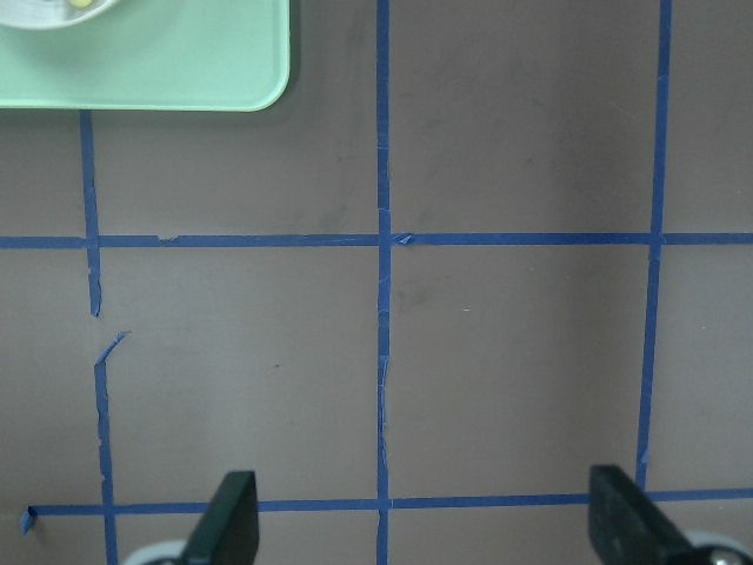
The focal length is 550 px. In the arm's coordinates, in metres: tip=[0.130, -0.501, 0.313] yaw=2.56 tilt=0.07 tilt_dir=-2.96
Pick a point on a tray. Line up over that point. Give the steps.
Tray: pixel (150, 53)
Where the gripper would land: (377, 330)
Error right in the image ≈ -0.179 m
Error up in the image ≈ 0.233 m
Image right, in the arm's axes = (cos(yaw), sin(yaw)) = (cos(2.56), sin(2.56)) = (-0.836, 0.549)
Image up, in the arm's axes = (-sin(yaw), cos(yaw)) = (-0.549, -0.836)
Move = error right × image right + error up × image up = -0.179 × (-0.836, 0.549) + 0.233 × (-0.549, -0.836) = (0.022, -0.293) m
Target = tip + move = (0.130, -0.501) + (0.022, -0.293) = (0.152, -0.794) m
Distance to move = √(0.022² + (-0.293)²) = 0.294 m
Lined up to begin with (within 0.02 m)? 0.294 ≥ 0.02, so no
